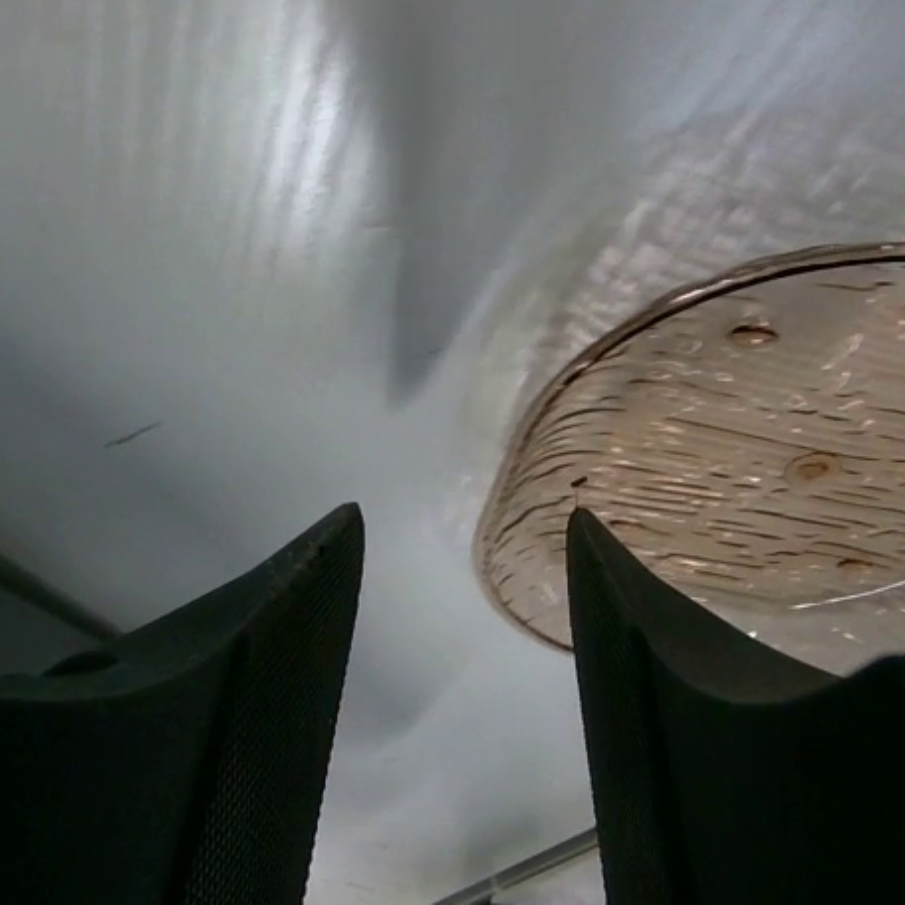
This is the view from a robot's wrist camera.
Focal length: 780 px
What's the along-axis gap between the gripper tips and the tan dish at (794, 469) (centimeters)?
Roughly 2.1 centimeters ahead of the tips.
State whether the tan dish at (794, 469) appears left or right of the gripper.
From what I can see, right.
